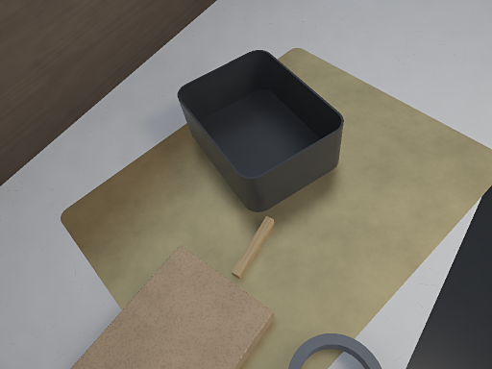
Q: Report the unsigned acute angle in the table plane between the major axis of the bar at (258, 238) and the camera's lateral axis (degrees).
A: 59
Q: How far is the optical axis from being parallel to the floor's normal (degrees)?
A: 35
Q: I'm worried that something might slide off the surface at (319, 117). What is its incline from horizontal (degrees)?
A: 90
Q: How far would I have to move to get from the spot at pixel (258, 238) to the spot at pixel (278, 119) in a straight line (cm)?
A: 21.8
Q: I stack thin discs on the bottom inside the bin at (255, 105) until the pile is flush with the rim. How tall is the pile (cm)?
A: 7.8
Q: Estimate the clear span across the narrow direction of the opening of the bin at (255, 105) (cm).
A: 15.5
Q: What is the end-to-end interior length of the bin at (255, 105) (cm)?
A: 20.7
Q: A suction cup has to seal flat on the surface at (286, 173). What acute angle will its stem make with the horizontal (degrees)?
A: 0
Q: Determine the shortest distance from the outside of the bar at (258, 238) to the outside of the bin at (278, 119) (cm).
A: 1.4
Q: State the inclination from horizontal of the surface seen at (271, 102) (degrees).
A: 0
